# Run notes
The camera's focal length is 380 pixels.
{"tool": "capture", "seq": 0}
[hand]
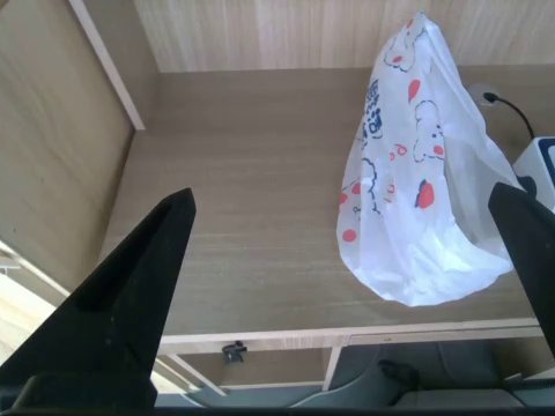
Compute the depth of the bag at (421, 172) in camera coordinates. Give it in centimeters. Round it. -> About 38 cm.
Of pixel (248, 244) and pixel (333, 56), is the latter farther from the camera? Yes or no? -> Yes.
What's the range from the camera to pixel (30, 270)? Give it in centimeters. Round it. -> About 42 cm.
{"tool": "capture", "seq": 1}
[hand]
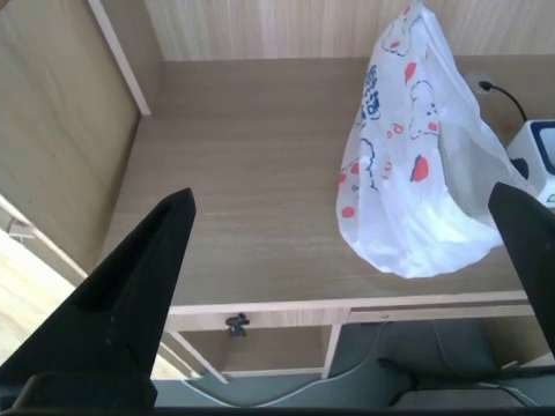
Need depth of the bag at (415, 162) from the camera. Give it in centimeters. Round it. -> About 40 cm.
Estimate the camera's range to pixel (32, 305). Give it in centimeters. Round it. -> About 58 cm.
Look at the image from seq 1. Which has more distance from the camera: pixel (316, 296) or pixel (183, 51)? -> Pixel (183, 51).
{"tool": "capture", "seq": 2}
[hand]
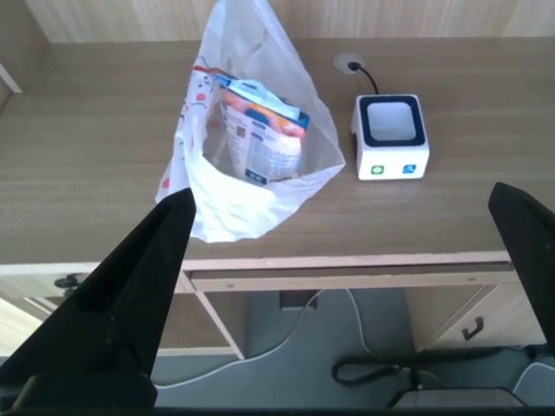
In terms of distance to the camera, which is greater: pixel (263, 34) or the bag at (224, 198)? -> Pixel (263, 34).
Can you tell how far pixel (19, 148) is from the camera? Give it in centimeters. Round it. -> About 62 cm.
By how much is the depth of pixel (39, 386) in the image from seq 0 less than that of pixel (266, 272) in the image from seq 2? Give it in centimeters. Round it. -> 49 cm.
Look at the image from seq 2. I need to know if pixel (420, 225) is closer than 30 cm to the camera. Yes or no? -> No.
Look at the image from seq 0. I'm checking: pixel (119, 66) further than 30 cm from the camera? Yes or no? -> Yes.
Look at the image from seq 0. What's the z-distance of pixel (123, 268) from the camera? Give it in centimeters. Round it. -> About 9 cm.
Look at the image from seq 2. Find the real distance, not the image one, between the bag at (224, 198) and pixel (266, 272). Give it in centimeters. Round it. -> About 17 cm.
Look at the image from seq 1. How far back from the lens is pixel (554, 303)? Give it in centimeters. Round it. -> About 9 cm.
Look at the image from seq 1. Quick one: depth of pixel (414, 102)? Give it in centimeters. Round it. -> About 43 cm.
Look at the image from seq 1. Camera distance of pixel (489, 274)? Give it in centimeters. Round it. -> About 46 cm.
